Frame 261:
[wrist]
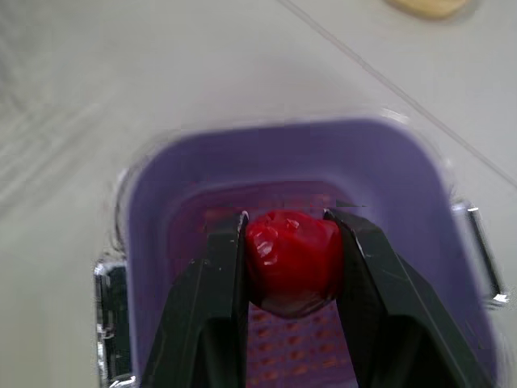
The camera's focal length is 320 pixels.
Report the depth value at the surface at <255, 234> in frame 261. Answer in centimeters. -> Around 7.8 centimeters
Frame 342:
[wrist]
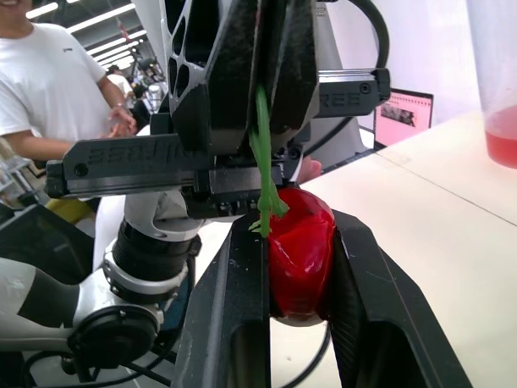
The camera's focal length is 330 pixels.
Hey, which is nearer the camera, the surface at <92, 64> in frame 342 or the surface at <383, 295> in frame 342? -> The surface at <383, 295> in frame 342
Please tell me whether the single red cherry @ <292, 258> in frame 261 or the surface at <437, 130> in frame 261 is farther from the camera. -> The surface at <437, 130> in frame 261
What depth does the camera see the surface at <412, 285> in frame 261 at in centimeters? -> Around 6.1 centimeters
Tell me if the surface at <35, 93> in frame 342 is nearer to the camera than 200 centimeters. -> Yes
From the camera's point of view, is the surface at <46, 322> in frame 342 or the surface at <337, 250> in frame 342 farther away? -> The surface at <46, 322> in frame 342
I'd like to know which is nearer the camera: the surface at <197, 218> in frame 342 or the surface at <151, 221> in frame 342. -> The surface at <197, 218> in frame 342
